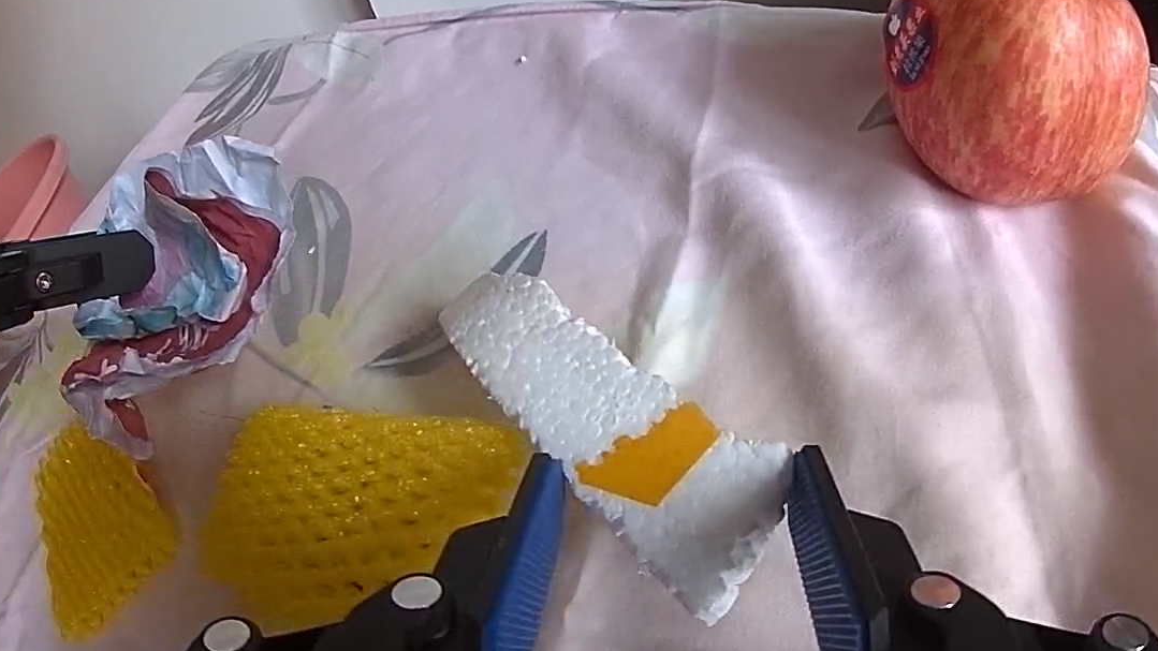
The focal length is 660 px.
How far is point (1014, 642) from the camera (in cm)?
6.4
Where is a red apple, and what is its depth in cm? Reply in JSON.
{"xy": [1016, 63], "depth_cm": 13.7}
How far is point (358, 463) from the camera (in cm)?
13.4
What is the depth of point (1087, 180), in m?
0.16
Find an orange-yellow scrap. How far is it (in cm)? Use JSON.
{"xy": [657, 465], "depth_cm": 11.8}
